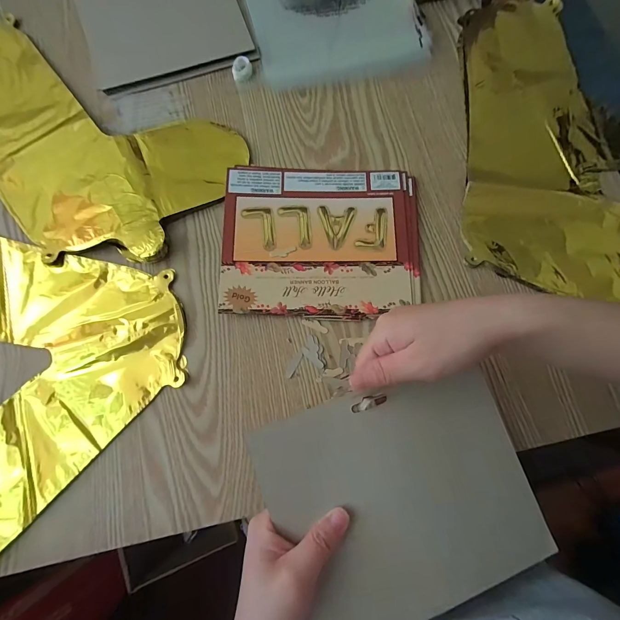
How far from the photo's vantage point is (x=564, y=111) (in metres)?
0.384

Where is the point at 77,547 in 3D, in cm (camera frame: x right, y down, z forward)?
(-20.6, 21.0, 28.5)

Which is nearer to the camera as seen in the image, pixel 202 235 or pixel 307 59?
pixel 202 235

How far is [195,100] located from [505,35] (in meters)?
0.400

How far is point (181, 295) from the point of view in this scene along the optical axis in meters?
0.338

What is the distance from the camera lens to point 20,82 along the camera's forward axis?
40.9 cm

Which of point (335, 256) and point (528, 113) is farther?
point (528, 113)

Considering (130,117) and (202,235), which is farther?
(130,117)

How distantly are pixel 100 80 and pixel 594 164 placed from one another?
0.605 meters

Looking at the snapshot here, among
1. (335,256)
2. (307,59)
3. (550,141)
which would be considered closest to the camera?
(335,256)

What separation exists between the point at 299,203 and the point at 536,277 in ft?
0.856

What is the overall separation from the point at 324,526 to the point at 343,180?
1.072ft

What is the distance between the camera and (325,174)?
362 mm

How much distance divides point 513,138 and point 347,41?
0.876 ft

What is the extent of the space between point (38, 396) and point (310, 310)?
0.902 ft

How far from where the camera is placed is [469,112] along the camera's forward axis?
1.280 feet

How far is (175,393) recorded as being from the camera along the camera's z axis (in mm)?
314

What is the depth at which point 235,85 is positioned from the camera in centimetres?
40.7

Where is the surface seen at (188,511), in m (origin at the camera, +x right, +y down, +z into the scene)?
(-0.108, 0.179, 0.287)

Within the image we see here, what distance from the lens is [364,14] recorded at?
0.436 m

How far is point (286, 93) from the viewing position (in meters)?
0.402

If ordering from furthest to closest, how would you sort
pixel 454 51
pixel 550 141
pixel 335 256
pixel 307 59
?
pixel 307 59 > pixel 454 51 > pixel 550 141 > pixel 335 256

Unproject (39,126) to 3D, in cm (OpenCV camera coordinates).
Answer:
(-32.9, -22.3, 39.3)
